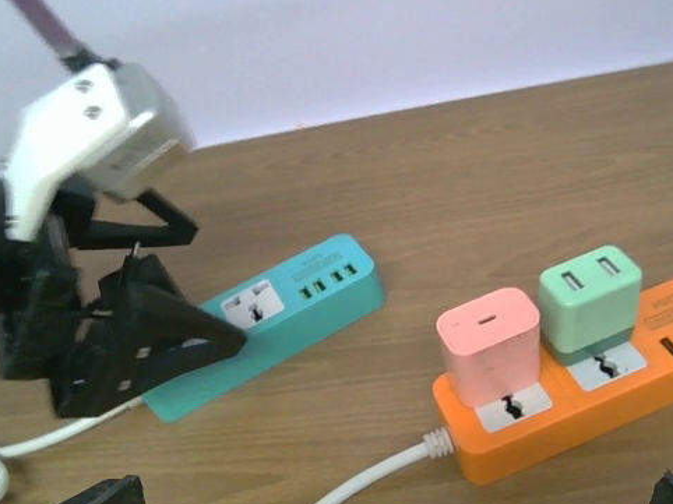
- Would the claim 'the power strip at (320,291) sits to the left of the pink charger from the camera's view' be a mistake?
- no
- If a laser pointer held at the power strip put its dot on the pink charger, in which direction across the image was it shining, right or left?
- right
